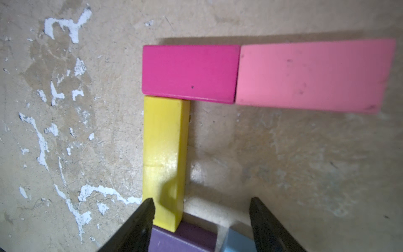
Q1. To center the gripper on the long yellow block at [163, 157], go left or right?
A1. Left.

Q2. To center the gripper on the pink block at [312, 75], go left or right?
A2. Right.

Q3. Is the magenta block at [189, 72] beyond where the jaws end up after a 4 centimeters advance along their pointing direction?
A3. Nope.

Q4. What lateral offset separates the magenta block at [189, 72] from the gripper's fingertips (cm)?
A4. 0.7 centimeters to the left.

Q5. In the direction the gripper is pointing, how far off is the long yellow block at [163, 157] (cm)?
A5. Around 1.5 centimeters.

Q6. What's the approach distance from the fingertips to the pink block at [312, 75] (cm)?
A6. Around 0.6 centimeters.

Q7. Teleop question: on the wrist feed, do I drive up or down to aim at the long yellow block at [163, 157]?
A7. Up.

